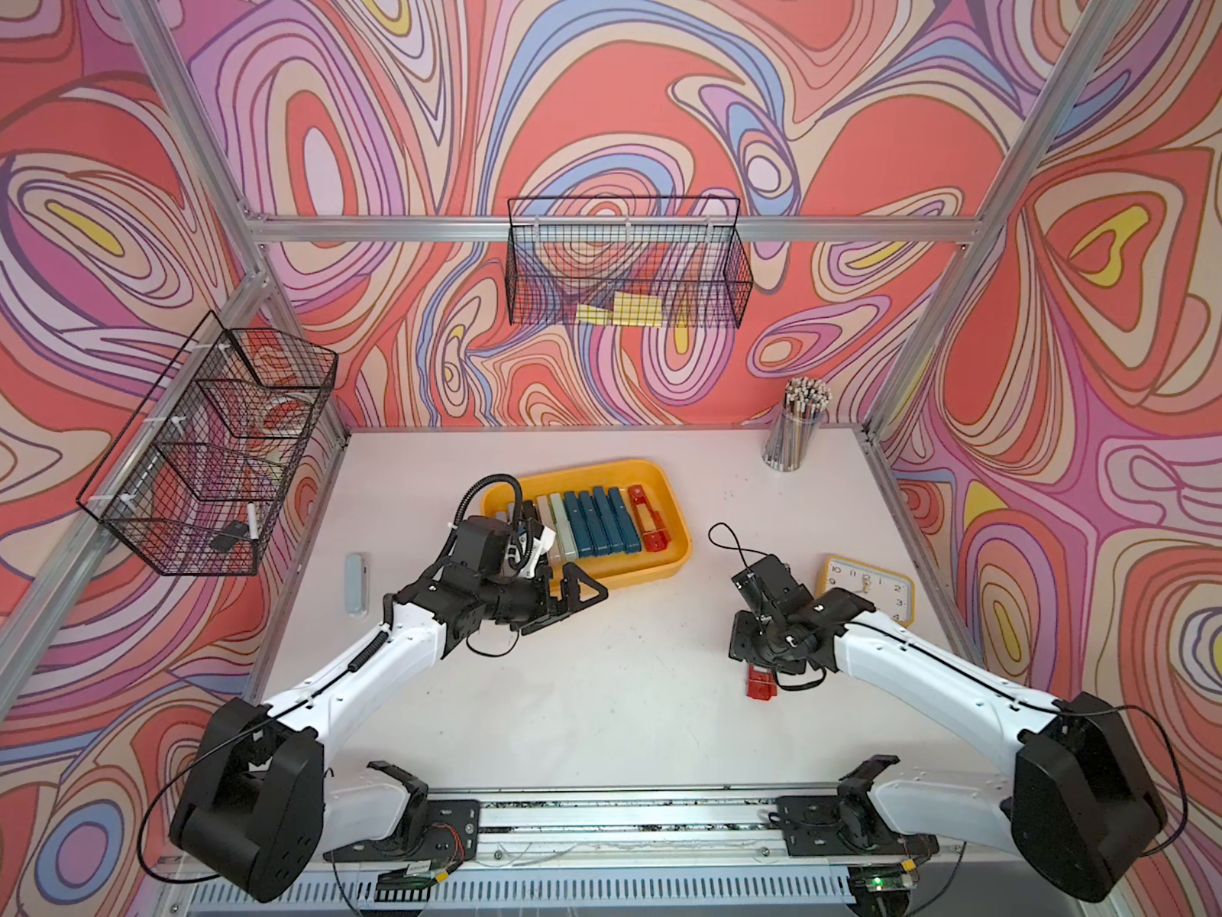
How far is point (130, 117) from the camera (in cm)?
70.4
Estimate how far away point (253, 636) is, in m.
0.957
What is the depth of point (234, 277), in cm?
90.8
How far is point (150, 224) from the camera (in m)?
0.730
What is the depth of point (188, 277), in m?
0.799
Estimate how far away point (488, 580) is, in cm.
69.9
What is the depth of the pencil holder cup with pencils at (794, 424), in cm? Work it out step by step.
Opposite edges: (777, 470), (812, 378)
Physical span ≈ 19.9 cm
Span in pixels = √((812 − 777)² + (470 − 378)²) = 98 px
Focal length ≈ 560 px
Distance from the camera = focal length × physical span ÷ span in pixels = 560 × 19.9 ÷ 98 = 113.7 cm
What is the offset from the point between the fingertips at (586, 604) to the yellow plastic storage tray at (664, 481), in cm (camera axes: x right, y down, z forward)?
14.7, -17.5, 25.5
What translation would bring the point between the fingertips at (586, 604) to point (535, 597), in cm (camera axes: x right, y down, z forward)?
-6.7, -2.5, -7.3
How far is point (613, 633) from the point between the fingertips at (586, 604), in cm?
16.1
